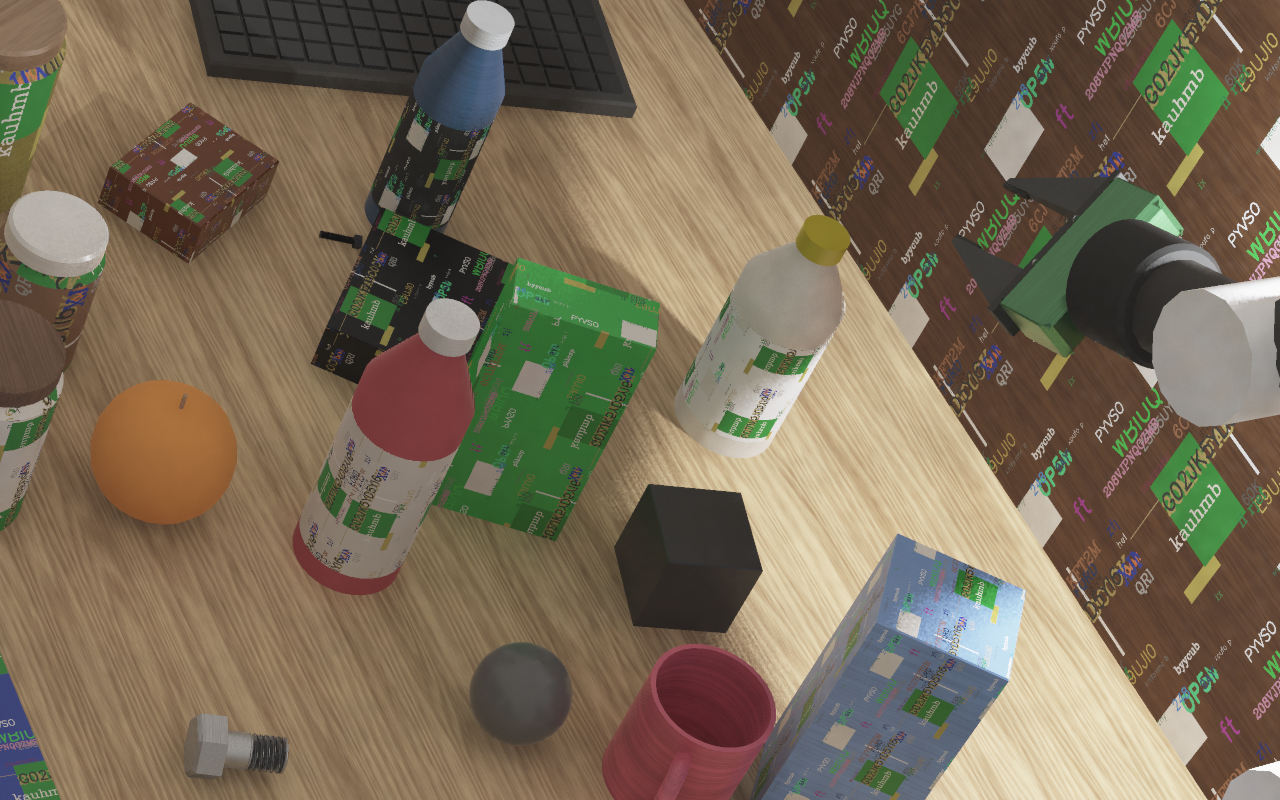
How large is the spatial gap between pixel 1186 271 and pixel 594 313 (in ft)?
1.061

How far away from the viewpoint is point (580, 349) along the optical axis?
68.80 inches

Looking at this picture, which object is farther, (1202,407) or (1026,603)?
(1026,603)

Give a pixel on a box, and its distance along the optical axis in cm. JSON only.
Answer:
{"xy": [546, 396], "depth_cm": 177.4}

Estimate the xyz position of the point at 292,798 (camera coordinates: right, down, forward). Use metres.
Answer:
(-0.182, 0.209, 1.659)

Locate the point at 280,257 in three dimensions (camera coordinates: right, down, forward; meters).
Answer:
(-0.220, -0.087, 1.936)

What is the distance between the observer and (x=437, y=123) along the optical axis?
1916 millimetres

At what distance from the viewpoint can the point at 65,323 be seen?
175.7cm

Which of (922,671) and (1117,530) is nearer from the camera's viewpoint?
(922,671)

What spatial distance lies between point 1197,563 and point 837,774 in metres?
0.307

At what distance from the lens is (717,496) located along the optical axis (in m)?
1.843

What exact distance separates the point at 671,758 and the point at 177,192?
0.476 metres

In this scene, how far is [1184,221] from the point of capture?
6.128 feet

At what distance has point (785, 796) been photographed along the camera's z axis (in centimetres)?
173.1

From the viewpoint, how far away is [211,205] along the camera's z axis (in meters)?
1.897

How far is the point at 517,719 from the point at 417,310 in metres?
0.308

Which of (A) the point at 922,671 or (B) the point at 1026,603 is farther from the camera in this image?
(B) the point at 1026,603

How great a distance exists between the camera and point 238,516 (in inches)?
70.07
